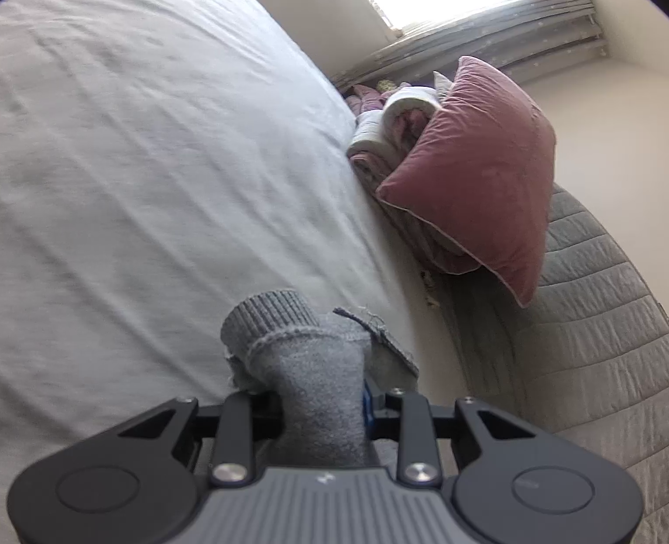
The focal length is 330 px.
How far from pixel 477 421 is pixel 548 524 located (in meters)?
0.04

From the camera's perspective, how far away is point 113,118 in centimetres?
17.3

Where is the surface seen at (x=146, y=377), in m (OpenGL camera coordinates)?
(-0.088, -0.048, -0.129)

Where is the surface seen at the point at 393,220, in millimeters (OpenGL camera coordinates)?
(146, 128, -796)

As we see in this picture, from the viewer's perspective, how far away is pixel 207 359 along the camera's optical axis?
0.545ft

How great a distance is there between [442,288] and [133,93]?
86.8cm

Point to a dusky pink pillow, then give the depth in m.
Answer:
(473, 176), 0.593 m

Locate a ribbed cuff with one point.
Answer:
[272,315]

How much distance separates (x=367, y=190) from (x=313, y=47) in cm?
170.0

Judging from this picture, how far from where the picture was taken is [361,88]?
1.77m

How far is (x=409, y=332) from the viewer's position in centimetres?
50.5

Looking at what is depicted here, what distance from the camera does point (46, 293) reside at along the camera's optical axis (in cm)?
9.9

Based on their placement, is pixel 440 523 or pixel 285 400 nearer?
pixel 440 523

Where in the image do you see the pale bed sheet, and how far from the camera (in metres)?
(132, 189), 0.169 metres

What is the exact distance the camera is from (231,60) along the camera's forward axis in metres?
0.40

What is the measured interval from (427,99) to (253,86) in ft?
1.57

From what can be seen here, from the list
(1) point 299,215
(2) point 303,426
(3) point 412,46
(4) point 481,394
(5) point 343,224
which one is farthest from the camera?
(3) point 412,46

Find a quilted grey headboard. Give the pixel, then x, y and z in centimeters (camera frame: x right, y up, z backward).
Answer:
(599,342), at (67.3, -15.7, -61.1)

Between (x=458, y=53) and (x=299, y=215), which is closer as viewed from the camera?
(x=299, y=215)

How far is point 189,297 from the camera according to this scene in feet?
0.59

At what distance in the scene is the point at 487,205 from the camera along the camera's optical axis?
590 mm
